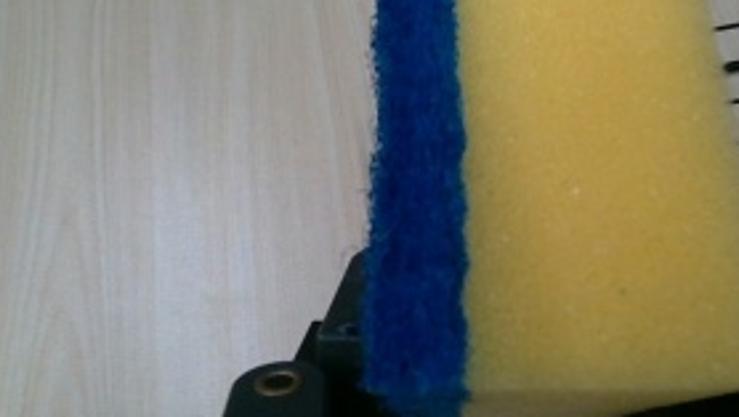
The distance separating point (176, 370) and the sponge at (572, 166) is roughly 21.3 cm.
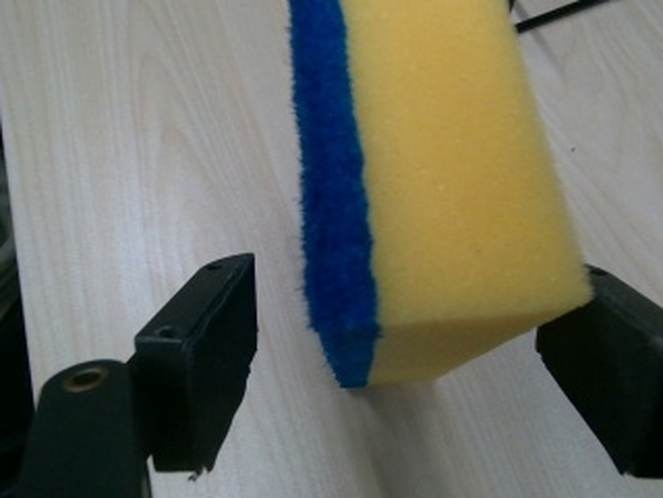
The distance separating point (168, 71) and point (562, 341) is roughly 19.6 cm.
